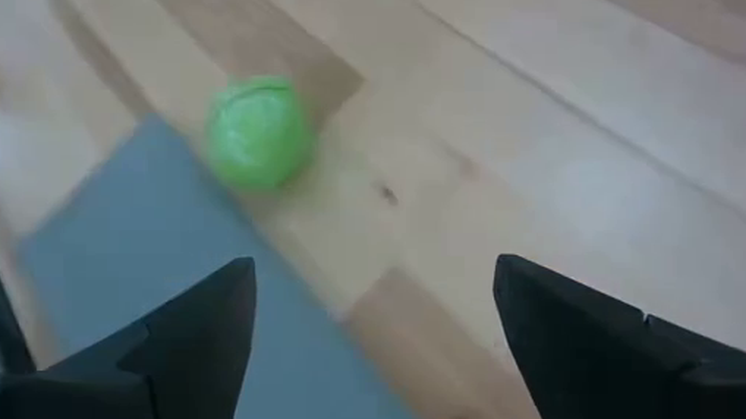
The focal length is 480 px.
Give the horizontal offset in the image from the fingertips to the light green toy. Left: 41 mm
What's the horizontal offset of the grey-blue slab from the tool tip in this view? Left: 102 mm
